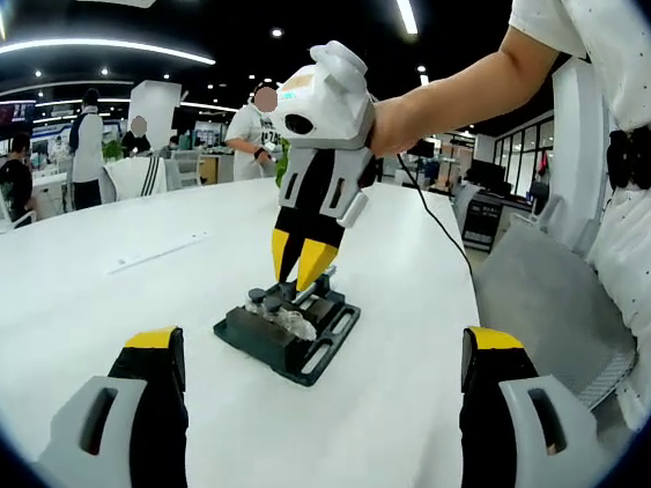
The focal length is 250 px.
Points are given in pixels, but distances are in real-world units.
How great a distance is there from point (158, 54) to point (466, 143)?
24.329ft

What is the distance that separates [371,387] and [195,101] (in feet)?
21.548

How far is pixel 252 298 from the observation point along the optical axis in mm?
241

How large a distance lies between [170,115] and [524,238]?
6088mm

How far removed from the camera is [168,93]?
152.52 inches

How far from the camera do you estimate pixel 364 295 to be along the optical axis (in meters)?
0.386

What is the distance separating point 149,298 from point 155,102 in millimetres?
5789

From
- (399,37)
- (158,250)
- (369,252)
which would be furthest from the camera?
(399,37)

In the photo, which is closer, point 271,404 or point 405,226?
point 271,404

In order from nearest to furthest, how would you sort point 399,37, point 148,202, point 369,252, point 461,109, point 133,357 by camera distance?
point 133,357 → point 461,109 → point 369,252 → point 148,202 → point 399,37

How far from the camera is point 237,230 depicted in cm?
59.3

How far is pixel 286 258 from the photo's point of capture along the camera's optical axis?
0.720 ft

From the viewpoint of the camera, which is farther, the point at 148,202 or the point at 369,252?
the point at 148,202

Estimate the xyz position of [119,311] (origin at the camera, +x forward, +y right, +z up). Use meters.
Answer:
(0.241, -0.283, -0.101)

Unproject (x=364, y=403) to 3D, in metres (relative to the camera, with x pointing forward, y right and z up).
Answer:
(0.198, 0.038, -0.154)

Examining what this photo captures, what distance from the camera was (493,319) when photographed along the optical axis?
316mm

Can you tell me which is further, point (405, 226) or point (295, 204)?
point (405, 226)

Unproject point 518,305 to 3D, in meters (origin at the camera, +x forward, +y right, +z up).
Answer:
(0.280, 0.295, -0.100)

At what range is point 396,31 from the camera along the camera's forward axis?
2.287 meters

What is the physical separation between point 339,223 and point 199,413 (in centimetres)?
21.2

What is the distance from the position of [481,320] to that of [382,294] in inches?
7.38

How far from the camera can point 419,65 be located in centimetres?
312.3

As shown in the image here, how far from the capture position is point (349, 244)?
1.934 feet
